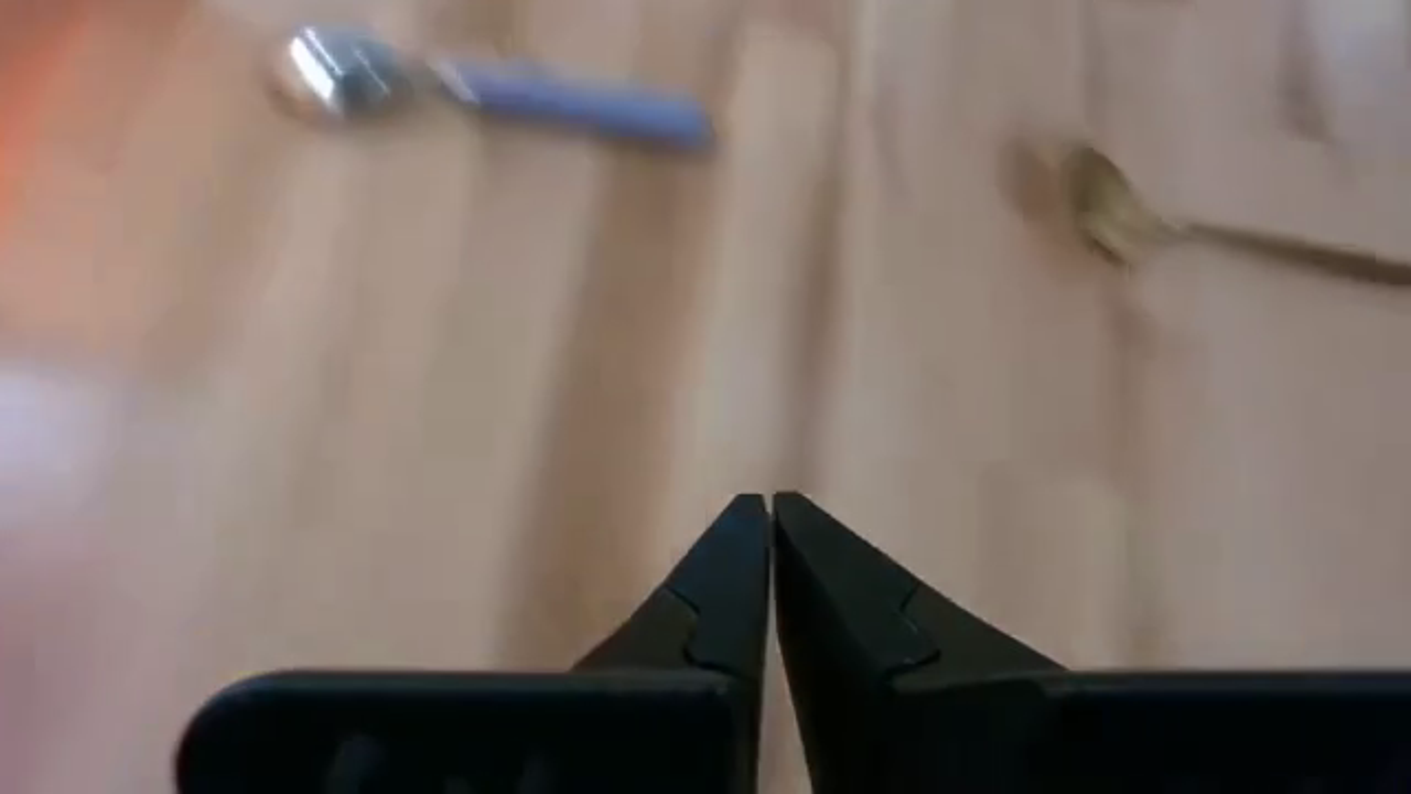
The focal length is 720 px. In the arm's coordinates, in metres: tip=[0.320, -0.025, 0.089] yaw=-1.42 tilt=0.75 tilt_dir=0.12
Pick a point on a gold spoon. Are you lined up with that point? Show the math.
Gold spoon: pixel (1110, 210)
Spot straight below the gripper: (740, 609)
Error right in the image ≈ 0.134 m
Error up in the image ≈ 0.134 m
Image right, in the arm's axes = (cos(yaw), sin(yaw)) = (cos(-1.42), sin(-1.42)) = (0.150, -0.989)
Image up, in the arm's axes = (-sin(yaw), cos(yaw)) = (0.989, 0.150)
Move = error right · image right + error up · image up = 0.134 · (0.150, -0.989) + 0.134 · (0.989, 0.150) = (0.153, -0.112) m
New position = tip + move = (0.320, -0.025) + (0.153, -0.112) = (0.473, -0.137) m
Distance to move = √(0.153² + (-0.112)²) = 0.190 m
Lined up (within 0.02 m)? 0.190 ≥ 0.02, so no
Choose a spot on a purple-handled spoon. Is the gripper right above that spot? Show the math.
Purple-handled spoon: pixel (497, 95)
Spot straight below the gripper: (740, 609)
Error right in the image ≈ -0.085 m
Error up in the image ≈ 0.180 m
Image right, in the arm's axes = (cos(yaw), sin(yaw)) = (cos(-1.42), sin(-1.42)) = (0.150, -0.989)
Image up, in the arm's axes = (-sin(yaw), cos(yaw)) = (0.989, 0.150)
Move = error right · image right + error up · image up = -0.085 · (0.150, -0.989) + 0.180 · (0.989, 0.150) = (0.165, 0.111) m
New position = tip + move = (0.320, -0.025) + (0.165, 0.111) = (0.485, 0.086) m
Distance to move = √(0.165² + 0.111²) = 0.199 m
Lined up (within 0.02 m)? 0.199 ≥ 0.02, so no
